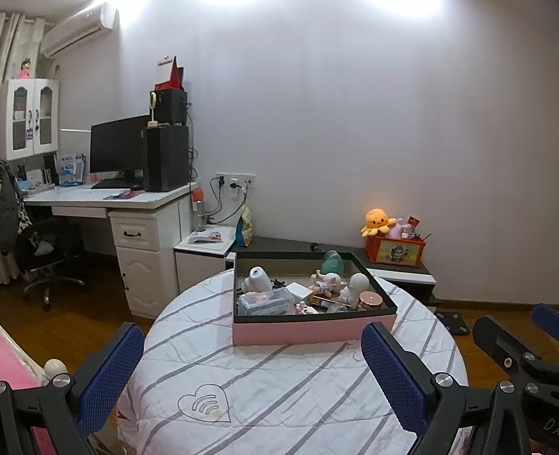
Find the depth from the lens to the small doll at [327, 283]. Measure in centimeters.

53.1 centimeters

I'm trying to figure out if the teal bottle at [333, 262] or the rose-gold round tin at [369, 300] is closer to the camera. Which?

the rose-gold round tin

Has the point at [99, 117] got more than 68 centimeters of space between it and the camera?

yes

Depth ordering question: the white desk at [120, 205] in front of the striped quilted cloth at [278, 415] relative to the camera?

no

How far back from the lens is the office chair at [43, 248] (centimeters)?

119.7 centimeters

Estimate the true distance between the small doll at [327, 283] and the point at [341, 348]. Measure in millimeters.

163 millimeters

